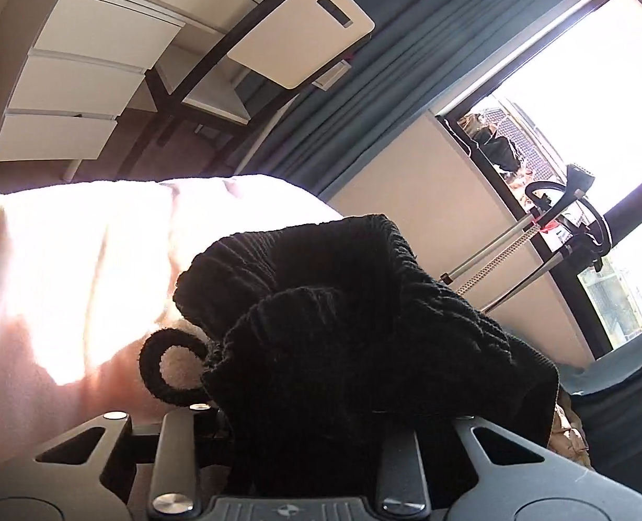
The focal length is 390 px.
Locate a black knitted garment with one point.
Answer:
(345, 324)

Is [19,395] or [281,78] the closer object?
[19,395]

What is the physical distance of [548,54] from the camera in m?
1.378

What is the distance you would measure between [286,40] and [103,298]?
96.4 centimetres

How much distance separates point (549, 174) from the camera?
150.1 cm

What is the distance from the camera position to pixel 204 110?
108.1cm

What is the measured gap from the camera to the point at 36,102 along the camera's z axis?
2.220 ft

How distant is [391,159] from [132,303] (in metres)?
1.502

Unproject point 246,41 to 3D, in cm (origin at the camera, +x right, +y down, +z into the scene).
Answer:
(-17.7, -56.9, 88.3)

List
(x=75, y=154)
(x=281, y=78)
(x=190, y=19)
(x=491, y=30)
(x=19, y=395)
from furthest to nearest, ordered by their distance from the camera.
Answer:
(x=491, y=30) → (x=281, y=78) → (x=75, y=154) → (x=190, y=19) → (x=19, y=395)

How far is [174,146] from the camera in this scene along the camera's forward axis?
5.077 feet

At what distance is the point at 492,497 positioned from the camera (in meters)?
0.055

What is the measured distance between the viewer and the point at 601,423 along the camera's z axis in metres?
1.228

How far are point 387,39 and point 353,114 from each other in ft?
1.204

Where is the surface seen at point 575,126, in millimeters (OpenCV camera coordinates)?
(1139, -618, 1398)

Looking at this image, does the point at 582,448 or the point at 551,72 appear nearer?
the point at 582,448

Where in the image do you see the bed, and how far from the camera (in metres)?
(31, 288), 0.151 metres

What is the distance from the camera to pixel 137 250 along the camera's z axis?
23.3cm

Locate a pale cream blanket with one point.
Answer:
(4,288)

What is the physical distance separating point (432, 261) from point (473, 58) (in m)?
0.849
